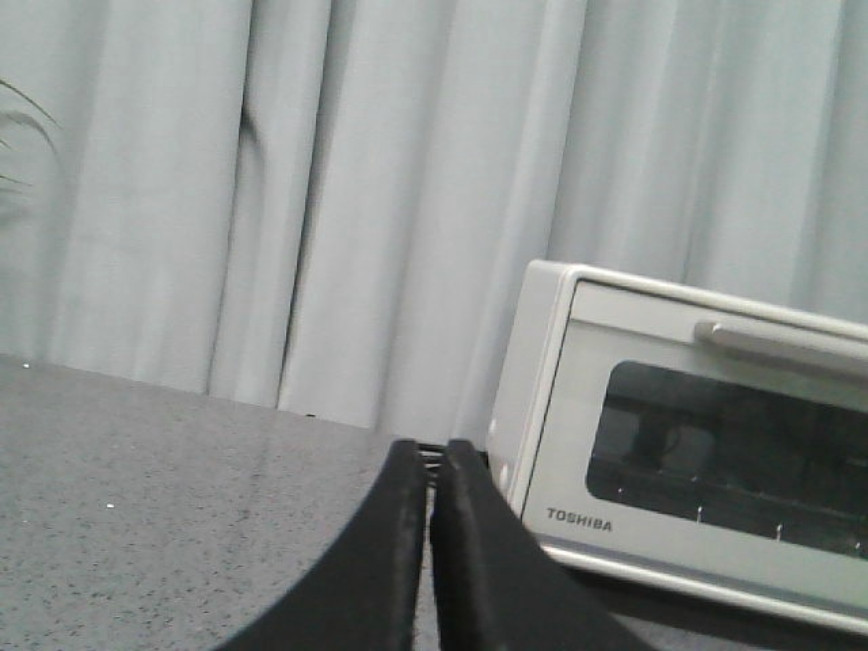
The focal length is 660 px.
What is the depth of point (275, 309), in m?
0.683
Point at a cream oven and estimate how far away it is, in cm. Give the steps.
Location: (746, 482)
Edges: (665, 588), (731, 297)
Size in the image = sqrt((731 - 665)^2 + (588 - 297)^2) = 298 px
Real size ≈ 17.5 cm
Distance = focal length * real size / size in the image = 660 * 17.5 / 298 = 38.8 cm
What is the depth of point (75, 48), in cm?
67.5
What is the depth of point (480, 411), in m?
0.689
